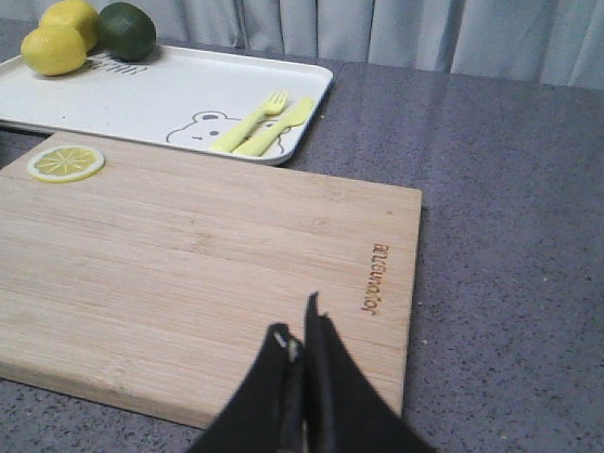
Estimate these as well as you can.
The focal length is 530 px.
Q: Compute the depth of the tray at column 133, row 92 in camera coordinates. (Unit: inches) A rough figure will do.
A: The depth of the tray at column 133, row 92 is 24 inches.
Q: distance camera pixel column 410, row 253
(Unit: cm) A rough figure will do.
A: In camera coordinates, pixel column 410, row 253 has a depth of 37 centimeters.
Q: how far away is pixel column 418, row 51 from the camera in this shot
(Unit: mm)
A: The range from the camera to pixel column 418, row 51 is 743 millimeters.
